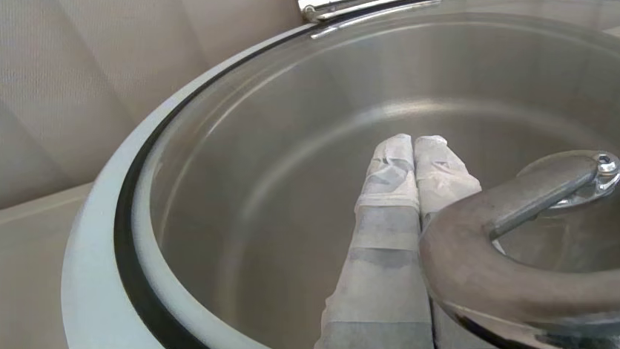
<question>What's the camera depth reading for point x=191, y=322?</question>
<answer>about 15.0 cm</answer>
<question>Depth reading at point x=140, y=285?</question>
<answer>about 16.8 cm</answer>
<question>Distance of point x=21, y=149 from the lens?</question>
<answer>about 44.9 cm</answer>
